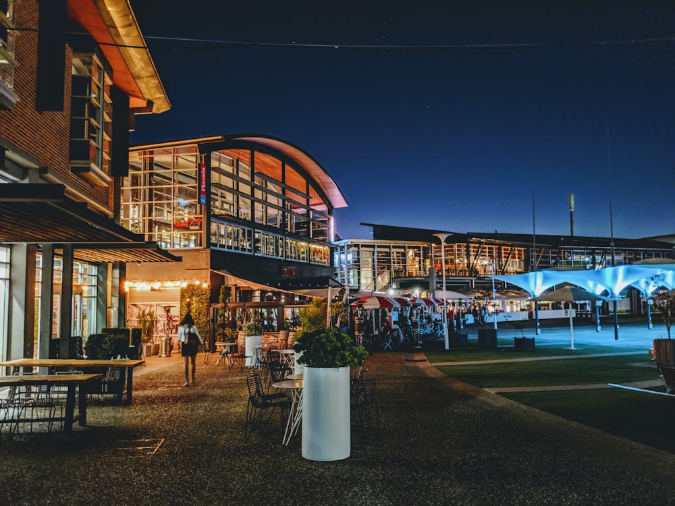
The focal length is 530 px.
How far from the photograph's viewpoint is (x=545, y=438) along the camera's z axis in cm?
693

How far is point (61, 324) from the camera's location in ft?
40.8

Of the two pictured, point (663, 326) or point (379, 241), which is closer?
point (663, 326)

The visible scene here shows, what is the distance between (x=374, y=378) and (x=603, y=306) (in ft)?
155

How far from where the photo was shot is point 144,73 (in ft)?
49.8

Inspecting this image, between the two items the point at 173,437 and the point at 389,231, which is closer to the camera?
the point at 173,437

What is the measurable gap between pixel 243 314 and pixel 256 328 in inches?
267

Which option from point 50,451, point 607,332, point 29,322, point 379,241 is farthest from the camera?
point 379,241

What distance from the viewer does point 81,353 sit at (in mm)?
14312

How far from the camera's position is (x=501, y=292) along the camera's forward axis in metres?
37.7

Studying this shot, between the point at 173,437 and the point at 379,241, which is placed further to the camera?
the point at 379,241

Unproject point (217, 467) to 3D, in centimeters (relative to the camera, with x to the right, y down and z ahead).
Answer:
(-134, 239, 591)

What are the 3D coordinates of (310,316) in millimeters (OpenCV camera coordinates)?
(-788, 1820, 15273)

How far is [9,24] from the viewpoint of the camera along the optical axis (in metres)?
9.46

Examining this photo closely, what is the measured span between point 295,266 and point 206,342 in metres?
10.8

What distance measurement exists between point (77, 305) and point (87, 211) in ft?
32.6

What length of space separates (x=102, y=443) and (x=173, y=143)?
18585 mm

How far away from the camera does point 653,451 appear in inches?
243

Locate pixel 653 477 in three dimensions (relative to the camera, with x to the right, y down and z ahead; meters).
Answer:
(3.17, 2.25, 5.30)

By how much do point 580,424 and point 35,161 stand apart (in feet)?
35.9

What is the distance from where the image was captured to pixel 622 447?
6.37m

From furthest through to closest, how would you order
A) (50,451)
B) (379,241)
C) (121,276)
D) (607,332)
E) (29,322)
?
(379,241)
(607,332)
(121,276)
(29,322)
(50,451)

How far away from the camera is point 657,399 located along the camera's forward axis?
31.0ft
